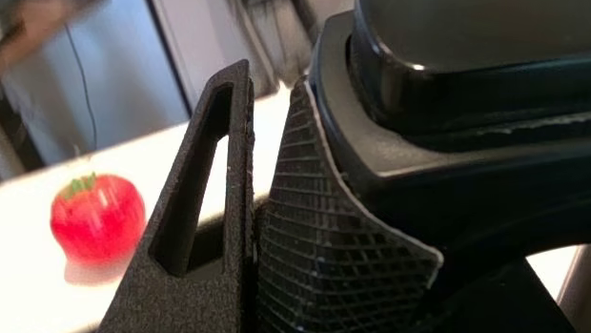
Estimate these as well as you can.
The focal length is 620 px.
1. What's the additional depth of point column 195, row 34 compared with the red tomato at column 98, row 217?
Roughly 135.1cm
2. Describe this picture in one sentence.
Black gripper parts, one with a grid-textured surface, fill much of a tilted close-up view, with a shiny red, round fruit or vegetable with a green top on a white surface to the left.
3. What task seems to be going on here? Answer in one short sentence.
A gripper may be about to pick something up, but the exact task isn't clear.
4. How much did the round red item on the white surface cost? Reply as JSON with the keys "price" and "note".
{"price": null, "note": "The price can't be told from the photo."}
